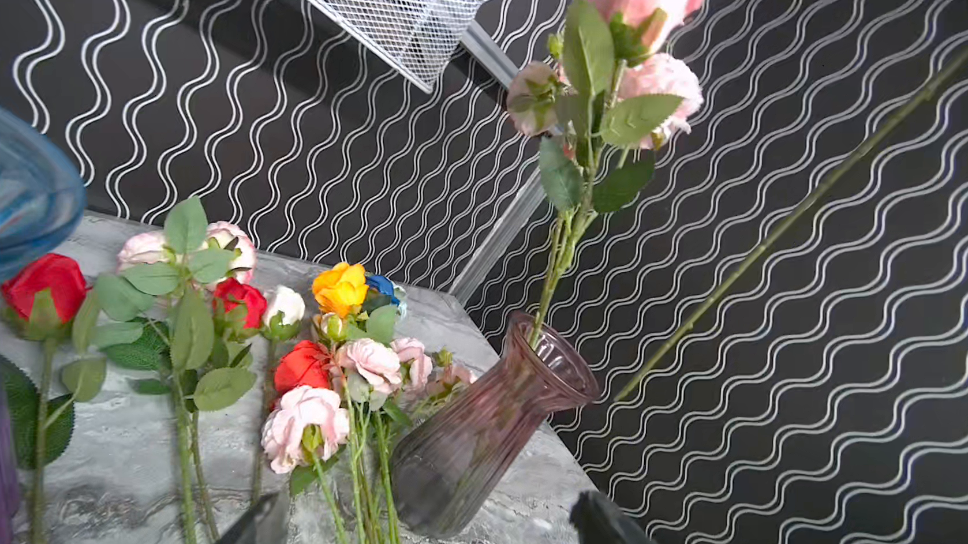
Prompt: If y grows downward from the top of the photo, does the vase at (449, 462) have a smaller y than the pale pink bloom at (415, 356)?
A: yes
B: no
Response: B

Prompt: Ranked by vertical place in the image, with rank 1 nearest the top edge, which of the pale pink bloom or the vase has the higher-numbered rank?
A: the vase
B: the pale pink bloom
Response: A

